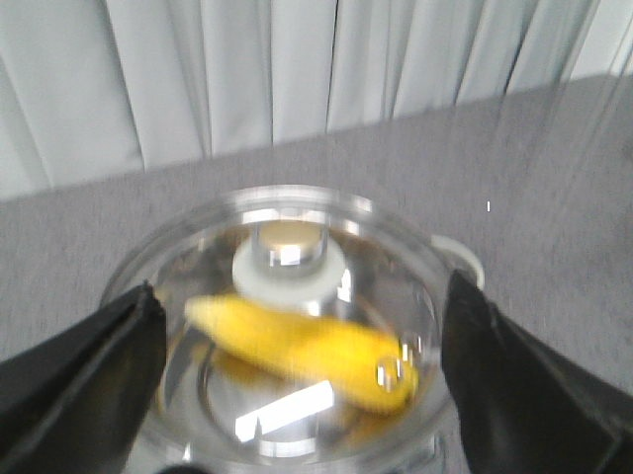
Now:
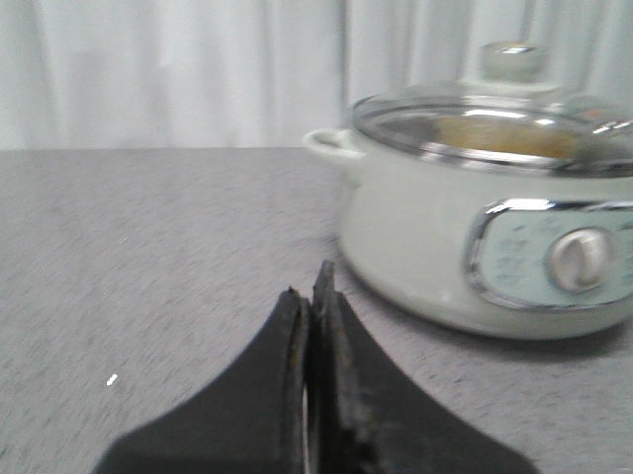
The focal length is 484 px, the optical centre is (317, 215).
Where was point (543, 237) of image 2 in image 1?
out of view
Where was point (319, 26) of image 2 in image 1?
[66, 42]
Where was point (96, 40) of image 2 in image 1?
out of view
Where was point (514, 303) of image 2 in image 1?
out of view
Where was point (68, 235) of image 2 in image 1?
out of view
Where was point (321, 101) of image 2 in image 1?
[97, 129]
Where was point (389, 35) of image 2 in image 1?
[166, 42]
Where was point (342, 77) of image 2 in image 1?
[117, 98]
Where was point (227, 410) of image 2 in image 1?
on the gripper
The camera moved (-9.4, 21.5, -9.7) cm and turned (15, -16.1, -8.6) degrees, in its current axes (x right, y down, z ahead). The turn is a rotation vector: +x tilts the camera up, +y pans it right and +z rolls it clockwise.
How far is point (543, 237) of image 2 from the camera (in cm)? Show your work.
Same point in image 1: out of view, so can't triangulate
Estimated depth ≈ 28.3 cm
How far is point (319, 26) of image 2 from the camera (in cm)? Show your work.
Same point in image 1: (66, 42)
Lens distortion: small
Without the rotation = (66, 42) rotated by (-15, 16.1, 8.6) degrees = (245, 164)
Shift in y = 164 - 26 = 138 px
Pixels from centre = 164 - 215 = -51 px
Depth = (focal length * move down - pixels from centre * move ahead) / shift = (484 * 21.5 - (-51) * (-9.7)) / 138 = (10406 - 494.7) / 138 = 9911.3 / 138 = 71.8 cm
